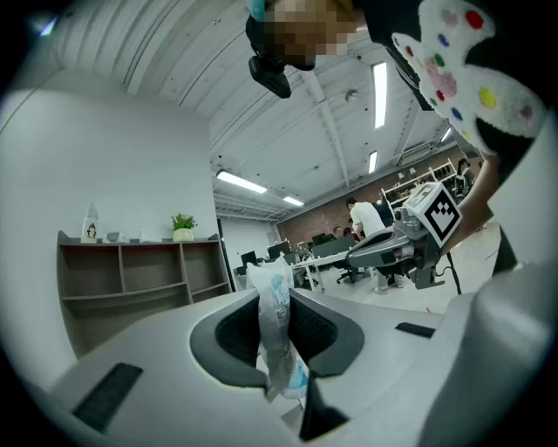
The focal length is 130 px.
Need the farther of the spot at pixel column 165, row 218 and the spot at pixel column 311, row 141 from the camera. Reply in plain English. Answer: The more distant is the spot at pixel column 311, row 141.
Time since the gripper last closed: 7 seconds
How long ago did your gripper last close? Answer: 7 seconds
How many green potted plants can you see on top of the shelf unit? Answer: One
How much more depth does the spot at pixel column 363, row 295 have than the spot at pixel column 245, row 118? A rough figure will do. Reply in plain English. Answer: My estimate is 31 cm.
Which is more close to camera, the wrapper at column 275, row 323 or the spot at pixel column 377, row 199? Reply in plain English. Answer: The wrapper at column 275, row 323 is nearer.
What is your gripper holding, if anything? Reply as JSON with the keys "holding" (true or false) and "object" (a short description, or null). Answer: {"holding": true, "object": "crumpled white plastic wrapper or bag with blue markings"}
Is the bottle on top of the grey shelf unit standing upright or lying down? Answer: Upright
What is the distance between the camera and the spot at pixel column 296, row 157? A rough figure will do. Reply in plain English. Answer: 256 cm, roughly.
